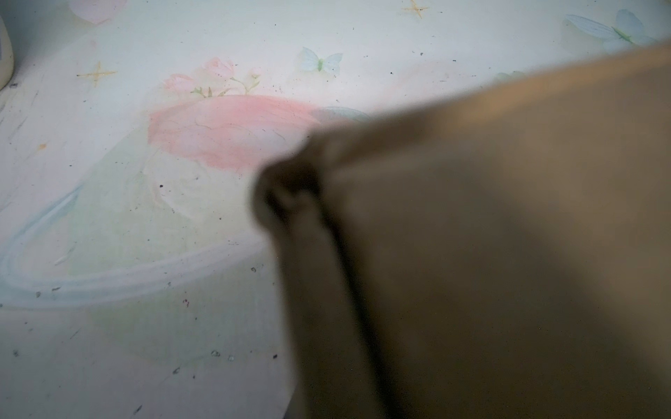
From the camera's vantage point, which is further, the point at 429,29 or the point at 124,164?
the point at 429,29

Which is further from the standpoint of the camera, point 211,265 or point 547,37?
point 547,37

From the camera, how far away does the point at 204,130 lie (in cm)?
19.3

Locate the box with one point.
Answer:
(509, 254)

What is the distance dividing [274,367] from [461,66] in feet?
1.01

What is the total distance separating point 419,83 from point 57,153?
30.9 centimetres

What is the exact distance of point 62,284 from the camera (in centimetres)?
14.5

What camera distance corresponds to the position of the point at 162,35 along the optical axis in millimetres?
232

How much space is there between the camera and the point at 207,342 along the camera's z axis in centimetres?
13.8

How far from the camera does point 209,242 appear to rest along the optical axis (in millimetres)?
160

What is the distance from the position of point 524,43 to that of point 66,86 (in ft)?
1.50

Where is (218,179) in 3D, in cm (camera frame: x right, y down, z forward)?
(-8.1, -3.5, 17.8)

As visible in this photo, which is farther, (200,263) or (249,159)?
(249,159)

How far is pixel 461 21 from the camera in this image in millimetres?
275

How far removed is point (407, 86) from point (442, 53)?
0.07 metres

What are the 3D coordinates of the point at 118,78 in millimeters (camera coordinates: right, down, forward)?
(-183, -124, 208)

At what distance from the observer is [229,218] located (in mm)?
167

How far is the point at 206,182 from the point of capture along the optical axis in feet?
0.58
